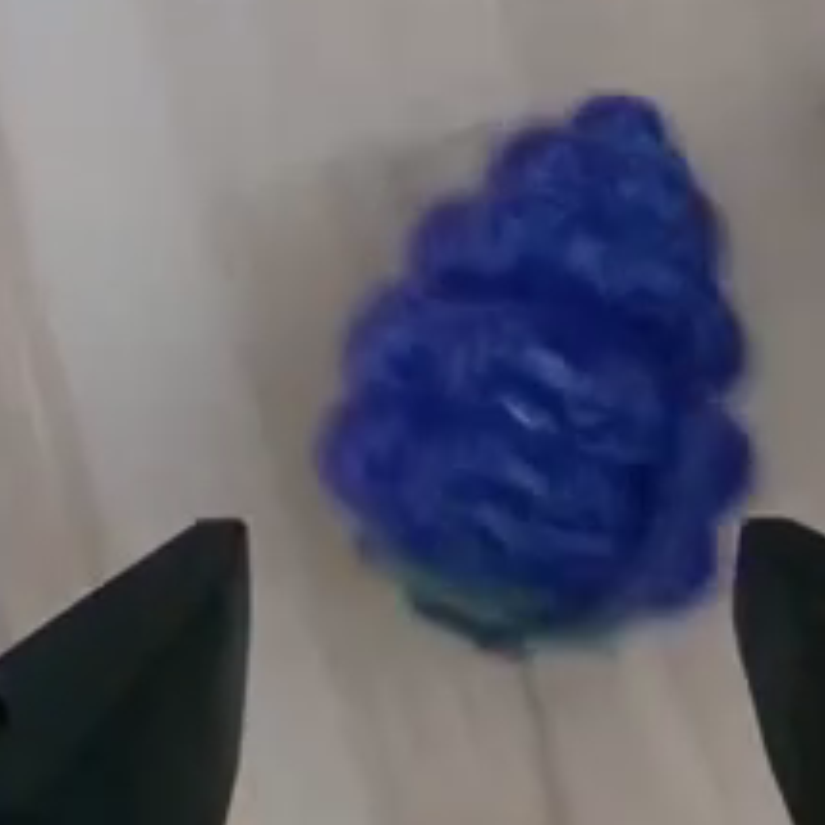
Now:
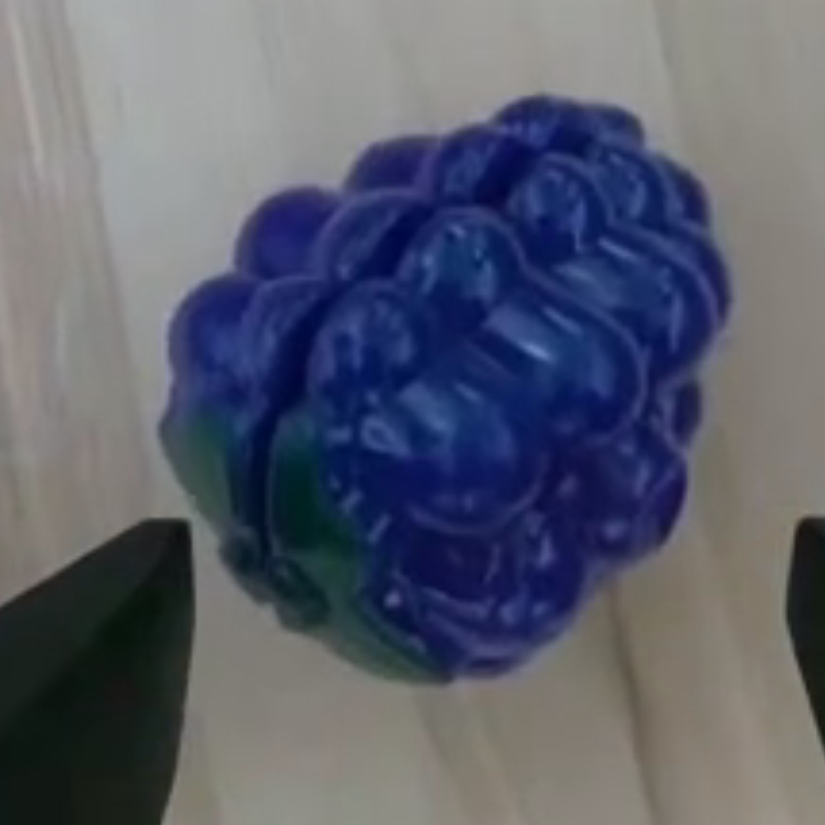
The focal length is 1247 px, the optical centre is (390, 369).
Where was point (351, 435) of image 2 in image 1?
moved
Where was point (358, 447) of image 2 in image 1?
moved
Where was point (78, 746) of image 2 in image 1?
on the gripper
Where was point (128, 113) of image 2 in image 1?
out of view
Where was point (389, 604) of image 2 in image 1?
moved
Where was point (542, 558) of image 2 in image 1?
moved
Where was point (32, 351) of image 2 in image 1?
out of view
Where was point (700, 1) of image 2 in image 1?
out of view
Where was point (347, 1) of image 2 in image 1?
out of view
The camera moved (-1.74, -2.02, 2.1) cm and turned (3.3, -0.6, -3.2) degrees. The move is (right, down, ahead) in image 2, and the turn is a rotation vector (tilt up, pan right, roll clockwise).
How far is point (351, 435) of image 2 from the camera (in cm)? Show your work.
Same point in image 1: it moved, so can't triangulate
Depth ~ 10.9 cm
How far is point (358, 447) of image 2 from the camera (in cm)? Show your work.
Same point in image 1: it moved, so can't triangulate
Depth ~ 10.9 cm
